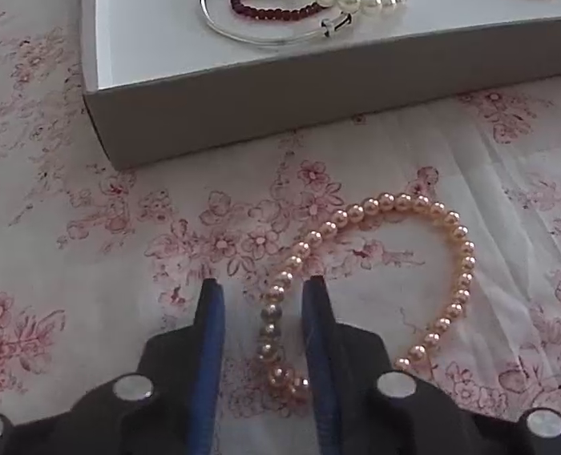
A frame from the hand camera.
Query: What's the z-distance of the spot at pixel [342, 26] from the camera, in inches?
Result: The camera is 7.6 inches from the spot at pixel [342, 26].
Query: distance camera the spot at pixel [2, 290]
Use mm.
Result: Somewhere near 132 millimetres.
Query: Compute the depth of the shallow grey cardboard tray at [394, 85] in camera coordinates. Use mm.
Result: Around 156 millimetres.
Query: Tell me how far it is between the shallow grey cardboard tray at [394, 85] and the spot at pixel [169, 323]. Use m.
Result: Close to 0.103 metres.
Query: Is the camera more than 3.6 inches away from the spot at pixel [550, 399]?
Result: yep
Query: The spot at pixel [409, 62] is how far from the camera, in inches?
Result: Its depth is about 5.8 inches.
